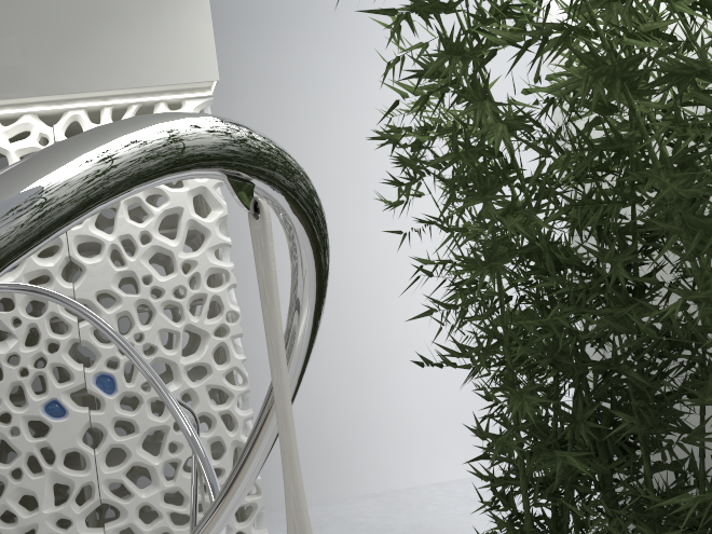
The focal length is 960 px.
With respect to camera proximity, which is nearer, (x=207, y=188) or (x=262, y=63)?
(x=207, y=188)

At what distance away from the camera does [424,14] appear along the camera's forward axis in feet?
10.4

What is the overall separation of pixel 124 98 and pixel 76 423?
2010mm

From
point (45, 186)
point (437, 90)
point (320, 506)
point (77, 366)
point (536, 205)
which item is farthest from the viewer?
point (320, 506)

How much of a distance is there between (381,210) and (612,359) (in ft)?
17.7

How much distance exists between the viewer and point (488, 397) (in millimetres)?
4810

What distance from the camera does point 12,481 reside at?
5.59 m

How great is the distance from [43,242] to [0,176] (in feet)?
0.17

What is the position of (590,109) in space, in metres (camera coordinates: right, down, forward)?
(0.67, -0.45, 2.83)

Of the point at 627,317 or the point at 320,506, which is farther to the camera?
the point at 320,506

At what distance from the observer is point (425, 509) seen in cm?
758

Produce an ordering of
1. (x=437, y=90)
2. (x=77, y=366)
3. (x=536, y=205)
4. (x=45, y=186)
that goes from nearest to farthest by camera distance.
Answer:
(x=45, y=186) → (x=536, y=205) → (x=437, y=90) → (x=77, y=366)

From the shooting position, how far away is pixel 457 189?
3.31 meters

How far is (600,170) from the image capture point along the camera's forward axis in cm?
348

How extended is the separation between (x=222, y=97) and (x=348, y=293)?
2037mm

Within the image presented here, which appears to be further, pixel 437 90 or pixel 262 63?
pixel 262 63

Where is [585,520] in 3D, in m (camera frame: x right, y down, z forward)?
(1.09, 1.21, 4.61)

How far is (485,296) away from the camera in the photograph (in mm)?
5100

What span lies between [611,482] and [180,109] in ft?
11.8

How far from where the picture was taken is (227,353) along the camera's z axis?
5.97 meters

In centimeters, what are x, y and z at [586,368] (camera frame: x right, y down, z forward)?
(83, 37, 352)

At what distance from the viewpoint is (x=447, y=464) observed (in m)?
8.59

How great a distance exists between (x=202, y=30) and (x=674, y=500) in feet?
12.9
